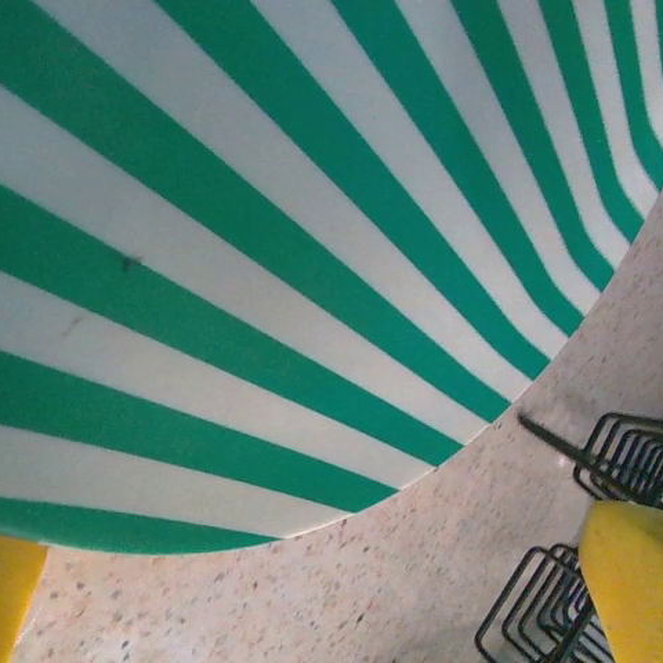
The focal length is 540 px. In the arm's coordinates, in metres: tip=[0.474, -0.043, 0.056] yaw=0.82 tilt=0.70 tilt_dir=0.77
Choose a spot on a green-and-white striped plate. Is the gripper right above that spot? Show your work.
Green-and-white striped plate: at (212, 263)
Going straight down, the gripper lands at: (243, 464)
Error right in the picture ≈ -0.001 m
Error up in the picture ≈ 0.042 m
Picture right, in the arm's axes = (cos(yaw), sin(yaw)) = (cos(0.82), sin(0.82)) = (0.682, 0.731)
Picture up, in the arm's axes = (-sin(yaw), cos(yaw)) = (-0.731, 0.682)
Move = error right × picture right + error up × picture up = -0.001 × (0.682, 0.731) + 0.042 × (-0.731, 0.682) = (-0.031, 0.028) m
New position = tip + move = (0.474, -0.043) + (-0.031, 0.028) = (0.443, -0.015) m
Distance to move = √((-0.031)² + 0.028²) = 0.042 m
Lined up (within 0.02 m)? 0.042 ≥ 0.02, so no
